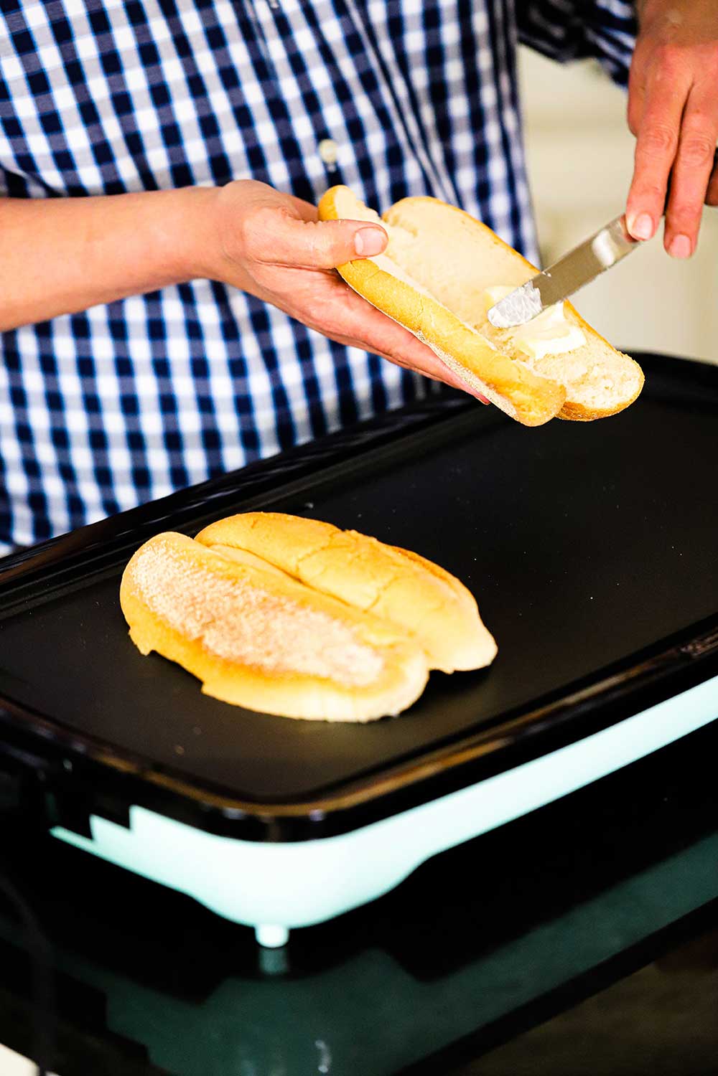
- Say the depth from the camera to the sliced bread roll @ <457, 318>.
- roughly 956 millimetres
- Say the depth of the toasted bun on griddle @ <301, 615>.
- roughly 850 millimetres
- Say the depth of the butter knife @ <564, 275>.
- roughly 953 millimetres
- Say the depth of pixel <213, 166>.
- roughly 1103 millimetres
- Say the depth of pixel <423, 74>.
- roughly 1179 millimetres
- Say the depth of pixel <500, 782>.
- roughly 802 millimetres
